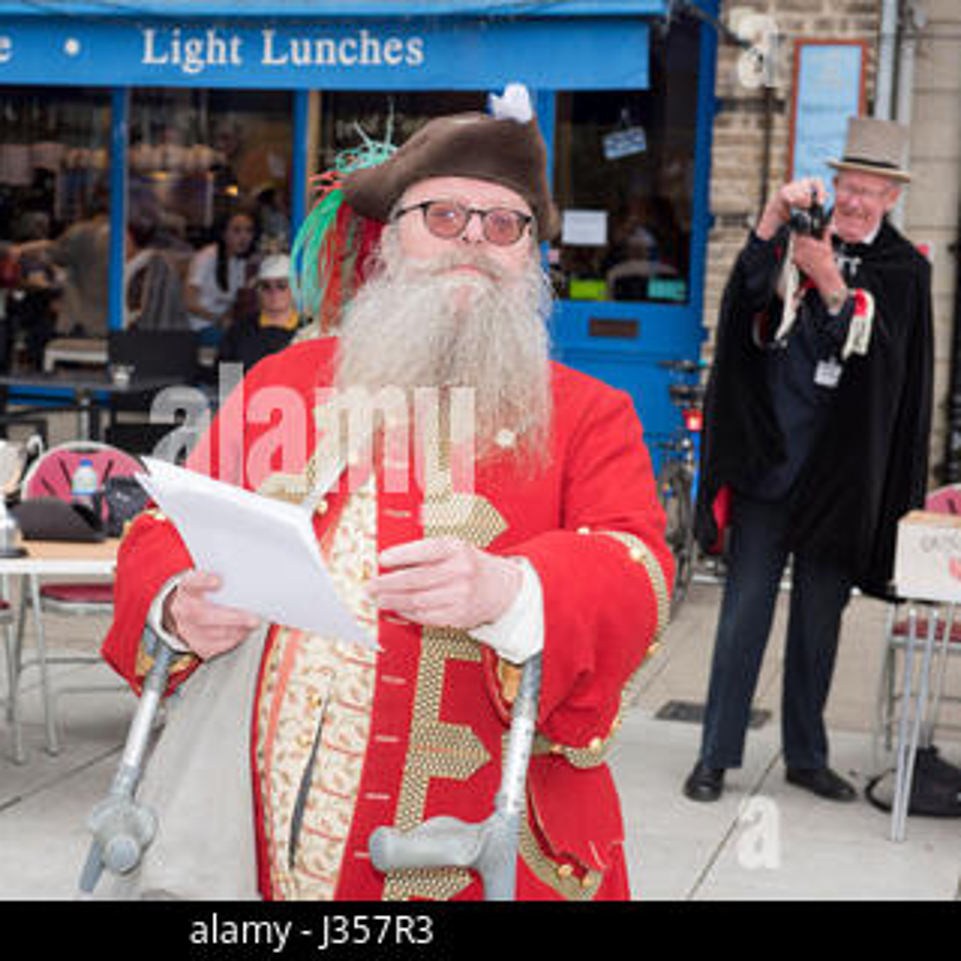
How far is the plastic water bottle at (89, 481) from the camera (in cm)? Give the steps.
Endpoints: (88, 458), (88, 509)
Physical size: about 17.2 cm
Apparent size = 509 - 458 = 51 px
Focal length: about 1970 px
Distance = focal length * physical size / apparent size = 1970 * 17.2 / 51 = 664.4 cm
